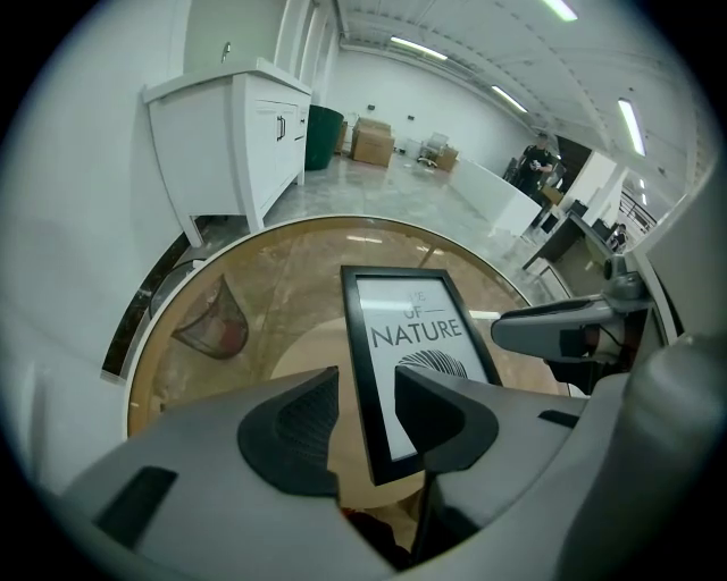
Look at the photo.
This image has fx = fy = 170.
- camera depth of the spot at pixel (382, 330): 16 centimetres
- camera depth of the spot at pixel (347, 211): 120 centimetres
- camera depth of the spot at pixel (489, 149): 385 centimetres
